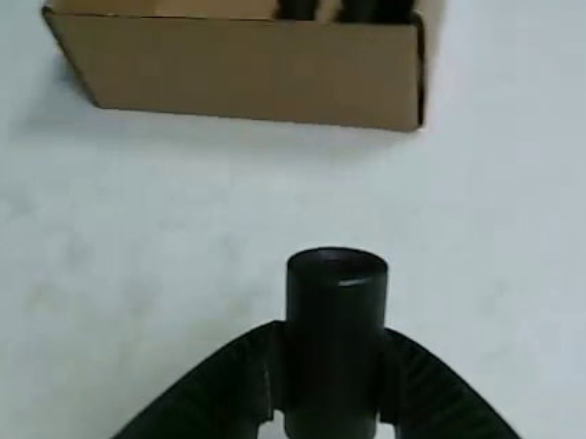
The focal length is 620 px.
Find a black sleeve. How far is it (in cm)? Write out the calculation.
Position in the image: (337, 294)
Endpoints: (291, 349), (381, 353)
Size in pixels = √((381 - 291)² + (353 - 349)²) = 90 px
Real size ≈ 1.8 cm
Distance = focal length · real size / size in pixels = 620 · 1.8 / 90 = 12.4 cm
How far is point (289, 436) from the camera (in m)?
0.131
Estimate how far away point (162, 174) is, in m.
0.258
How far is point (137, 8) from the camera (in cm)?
30.4
